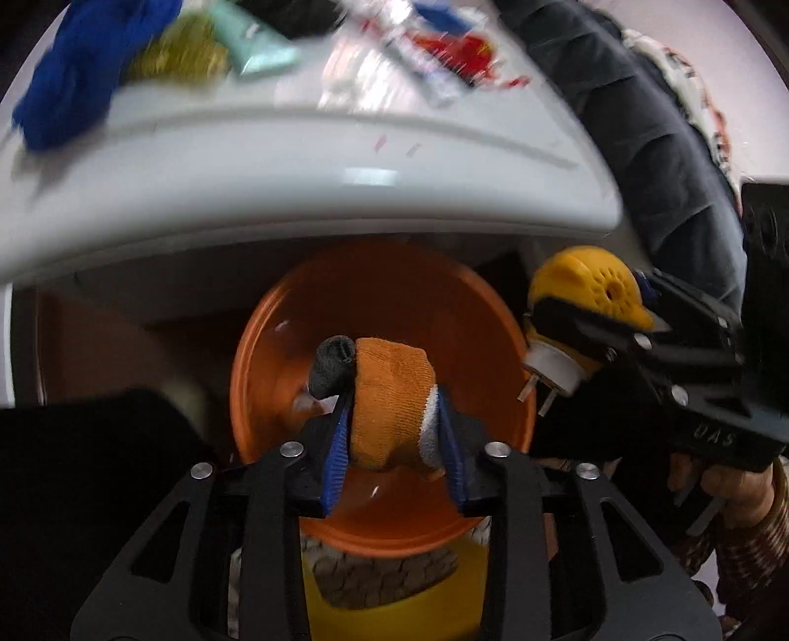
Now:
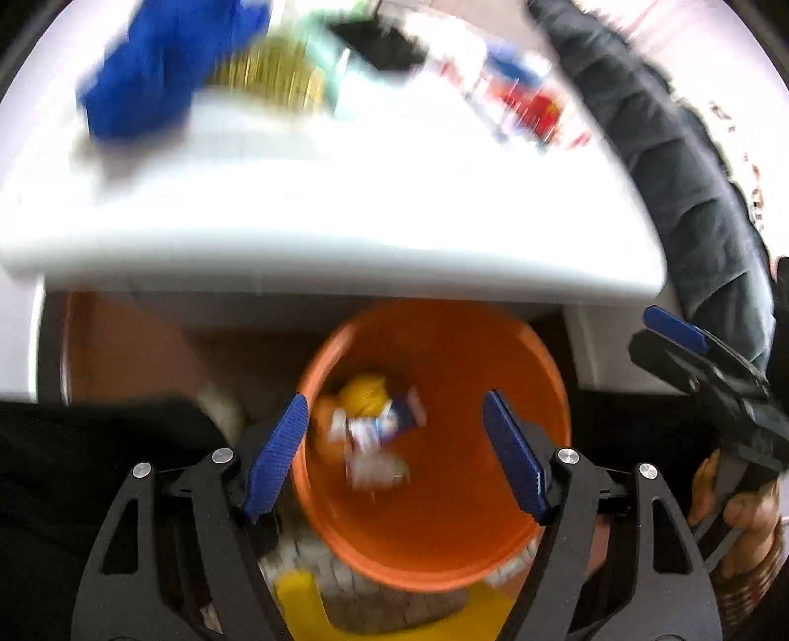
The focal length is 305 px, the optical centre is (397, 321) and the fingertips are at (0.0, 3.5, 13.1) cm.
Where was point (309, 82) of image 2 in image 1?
[218, 60]
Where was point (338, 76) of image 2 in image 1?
[246, 49]
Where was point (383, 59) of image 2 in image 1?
[293, 27]
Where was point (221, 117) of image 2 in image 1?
[138, 110]
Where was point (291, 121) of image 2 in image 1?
[204, 100]
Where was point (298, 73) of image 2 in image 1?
[207, 54]
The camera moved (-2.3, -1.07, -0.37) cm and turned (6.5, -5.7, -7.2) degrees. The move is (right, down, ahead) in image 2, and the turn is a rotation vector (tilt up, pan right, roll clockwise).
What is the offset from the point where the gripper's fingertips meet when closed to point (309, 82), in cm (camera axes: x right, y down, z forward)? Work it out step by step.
Same point in image 1: (218, 60)
Lens distortion: too large to triangulate
Depth ≈ 13.2 cm
Right of the camera ≈ -5.1 cm
Down from the camera ≈ -14.0 cm
Offset = (right, down, depth) - fingertips = (-5.1, -14.0, 13.2) - (0.0, 3.5, 13.1) = (-5.1, -17.5, 0.1) cm
Would closing now pinch that exact spot? no
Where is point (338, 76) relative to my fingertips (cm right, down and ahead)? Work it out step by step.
Same point in image 1: (246, 49)
Lens distortion: too large to triangulate
Depth ≈ 14.8 cm
Right of the camera ≈ -3.8 cm
Down from the camera ≈ -16.0 cm
Offset = (right, down, depth) - fingertips = (-3.8, -16.0, 14.8) - (0.0, 3.5, 13.1) = (-3.8, -19.5, 1.7) cm
Would closing now pinch that exact spot? no
